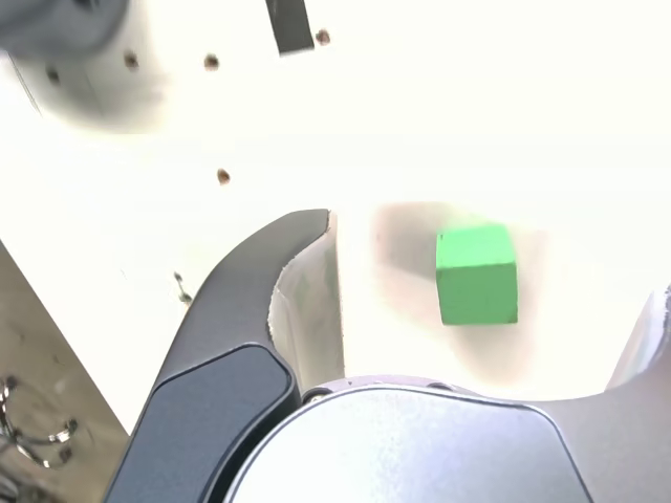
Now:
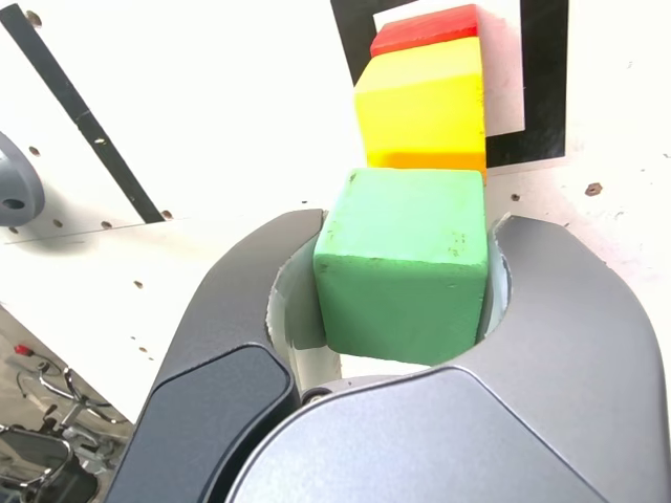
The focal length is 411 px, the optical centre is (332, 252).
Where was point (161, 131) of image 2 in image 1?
out of view
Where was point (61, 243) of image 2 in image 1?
[124, 101]
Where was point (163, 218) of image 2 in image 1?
[312, 43]
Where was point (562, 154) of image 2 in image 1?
out of view
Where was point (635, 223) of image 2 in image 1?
out of view
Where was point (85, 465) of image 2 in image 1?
out of view
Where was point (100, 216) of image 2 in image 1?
[206, 44]
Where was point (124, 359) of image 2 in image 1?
[149, 317]
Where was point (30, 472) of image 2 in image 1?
out of view
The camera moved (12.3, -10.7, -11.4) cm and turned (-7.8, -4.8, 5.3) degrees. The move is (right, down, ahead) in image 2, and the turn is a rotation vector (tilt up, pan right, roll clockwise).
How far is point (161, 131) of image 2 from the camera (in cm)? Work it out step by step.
Same point in image 1: out of view, so can't triangulate
Depth ~ 25.6 cm
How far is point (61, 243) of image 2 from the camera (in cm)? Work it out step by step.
Same point in image 1: (124, 101)
Lens distortion: small
Corrected for the turn = (124, 101) rotated by (7.8, 4.8, -5.3) degrees = (139, 61)
Parallax in y = 61 - 243 = -182 px
Pixels from centre = 61 - 252 = -191 px
Depth = (focal length * move down - pixels from centre * move ahead) / parallax = (411 * (-10.7) - (-191) * (-11.4)) / (-182) = (-4397.7 - 2177.4) / (-182) = -6575.1 / (-182) = 36.1 cm
